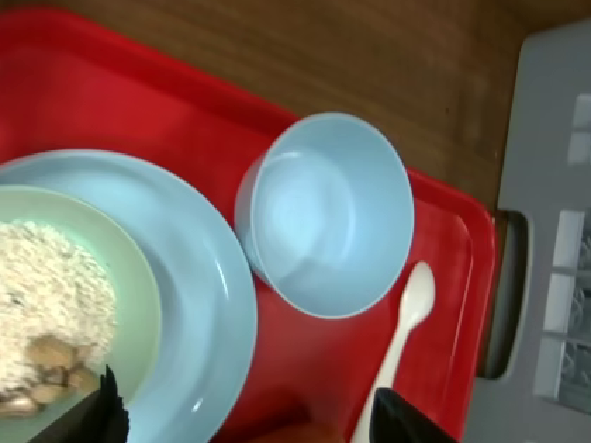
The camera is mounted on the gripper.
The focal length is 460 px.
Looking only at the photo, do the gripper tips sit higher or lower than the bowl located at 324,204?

Lower.

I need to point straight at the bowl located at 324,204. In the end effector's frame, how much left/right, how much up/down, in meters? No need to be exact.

0.05 m to the right, 0.04 m down.

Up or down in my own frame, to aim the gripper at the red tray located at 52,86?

Up.

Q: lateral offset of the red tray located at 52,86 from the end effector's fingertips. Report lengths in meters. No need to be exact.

0.10 m to the left.

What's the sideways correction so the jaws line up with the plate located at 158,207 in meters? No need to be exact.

0.05 m to the left.

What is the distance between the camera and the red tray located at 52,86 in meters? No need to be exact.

0.24 m.

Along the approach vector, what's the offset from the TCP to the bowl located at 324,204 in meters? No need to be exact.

0.23 m.

